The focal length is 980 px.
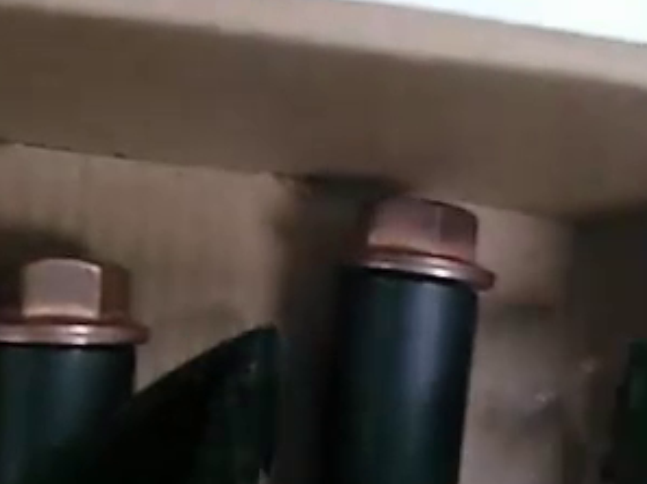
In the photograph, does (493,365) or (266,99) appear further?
(493,365)

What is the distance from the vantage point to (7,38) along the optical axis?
84 mm

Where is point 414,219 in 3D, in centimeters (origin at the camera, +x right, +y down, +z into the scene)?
(1.0, -0.3, 11.2)

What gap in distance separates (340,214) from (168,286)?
0.023 meters

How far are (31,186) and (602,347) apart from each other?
0.076 metres

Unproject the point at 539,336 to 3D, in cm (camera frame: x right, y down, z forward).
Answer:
(2.8, 1.2, 12.8)

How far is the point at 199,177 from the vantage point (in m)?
0.124

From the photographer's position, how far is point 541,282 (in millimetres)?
129

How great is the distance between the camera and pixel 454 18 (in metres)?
0.080

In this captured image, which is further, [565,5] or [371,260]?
[565,5]

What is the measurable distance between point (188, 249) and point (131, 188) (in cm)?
1.0

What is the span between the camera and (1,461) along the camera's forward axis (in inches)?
4.05

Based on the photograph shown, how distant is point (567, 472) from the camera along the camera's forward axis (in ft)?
0.416

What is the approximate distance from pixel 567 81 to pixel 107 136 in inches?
2.15

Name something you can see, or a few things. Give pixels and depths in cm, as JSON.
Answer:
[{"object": "box", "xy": [288, 92], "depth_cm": 9.2}]

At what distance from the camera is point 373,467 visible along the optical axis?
0.109 metres

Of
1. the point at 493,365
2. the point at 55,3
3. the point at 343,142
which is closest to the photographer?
the point at 55,3

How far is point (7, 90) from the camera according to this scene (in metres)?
0.098
